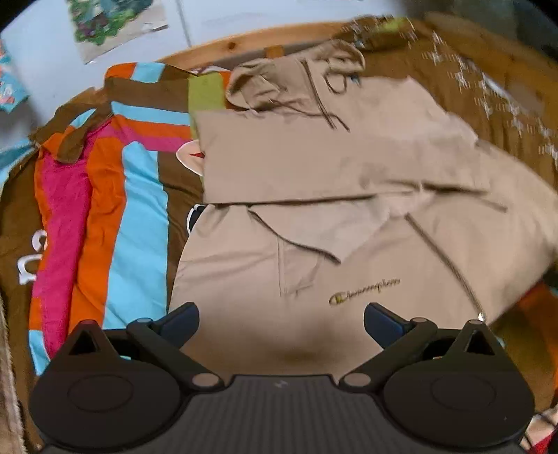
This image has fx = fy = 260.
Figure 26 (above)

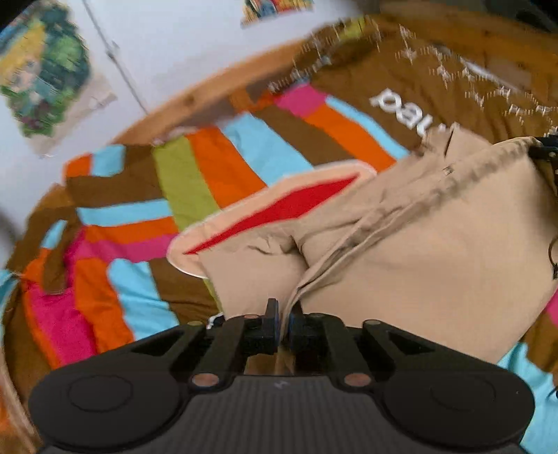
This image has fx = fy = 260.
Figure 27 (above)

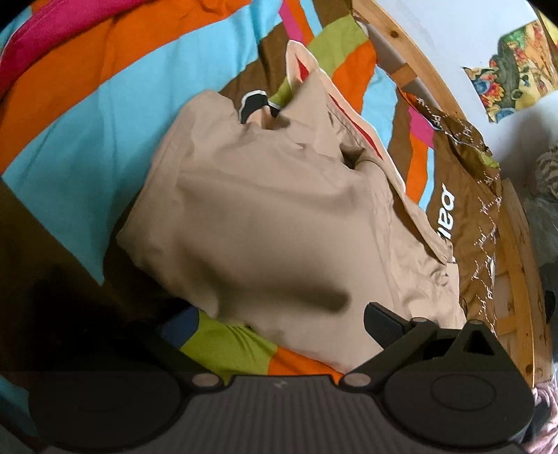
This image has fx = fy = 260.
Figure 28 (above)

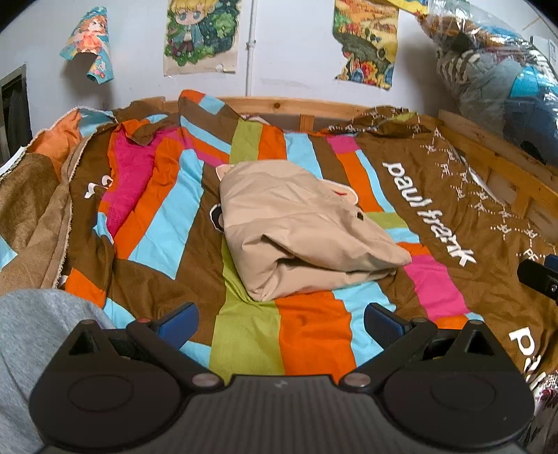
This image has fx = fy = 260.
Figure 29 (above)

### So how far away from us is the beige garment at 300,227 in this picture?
It's roughly 34.6 cm from the lens.

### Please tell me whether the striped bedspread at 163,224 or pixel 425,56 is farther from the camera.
The more distant is pixel 425,56.

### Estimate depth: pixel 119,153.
Close to 46.2 cm.

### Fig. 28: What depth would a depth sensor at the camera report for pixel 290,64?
28.1 cm or so.

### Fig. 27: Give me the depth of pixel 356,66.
Roughly 49.2 cm.

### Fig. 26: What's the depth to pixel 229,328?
21.8 cm or so.

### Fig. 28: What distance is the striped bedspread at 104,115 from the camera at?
The striped bedspread at 104,115 sits about 9.4 cm away.

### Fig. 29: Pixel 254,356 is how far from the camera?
The camera is 26.3 cm from pixel 254,356.

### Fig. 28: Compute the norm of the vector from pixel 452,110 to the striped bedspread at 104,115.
~78.5 cm

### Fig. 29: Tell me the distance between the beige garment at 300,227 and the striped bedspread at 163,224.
About 20.8 cm, straight-line.

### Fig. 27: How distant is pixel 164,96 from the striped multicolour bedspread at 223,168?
Around 28.3 cm.

